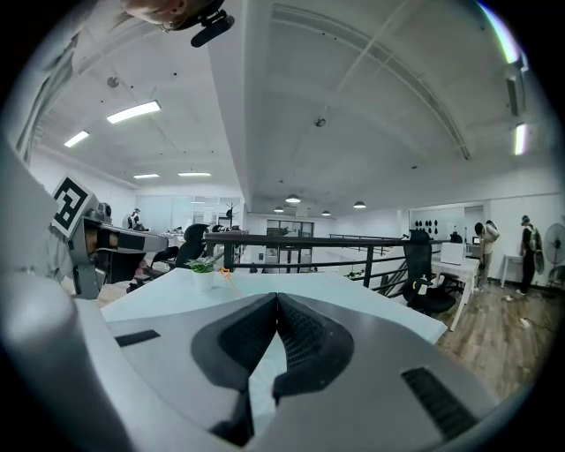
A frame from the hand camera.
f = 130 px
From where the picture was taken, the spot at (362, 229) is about 5.61 meters away.
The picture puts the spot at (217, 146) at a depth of 3.52 meters.
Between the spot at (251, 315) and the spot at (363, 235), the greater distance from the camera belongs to the spot at (363, 235).
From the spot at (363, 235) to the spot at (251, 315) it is 6.68 meters.
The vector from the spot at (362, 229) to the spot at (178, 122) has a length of 7.61 meters.
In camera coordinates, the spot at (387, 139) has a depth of 2.42 meters.
